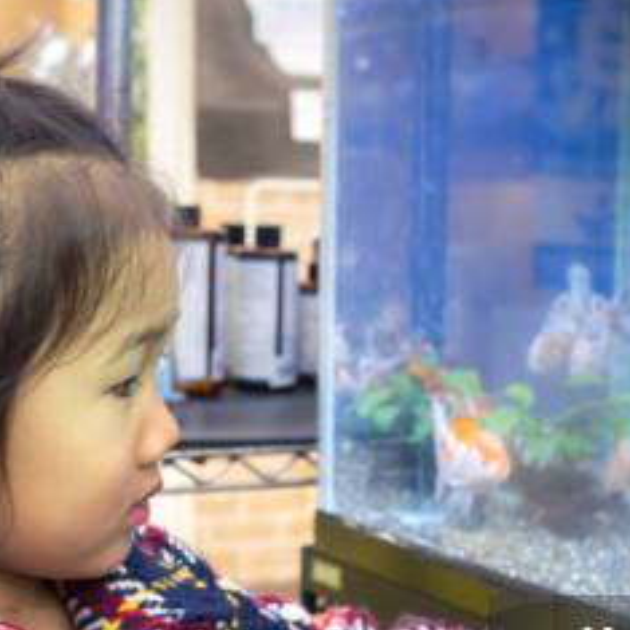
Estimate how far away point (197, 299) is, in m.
2.05
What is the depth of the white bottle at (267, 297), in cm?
211.3
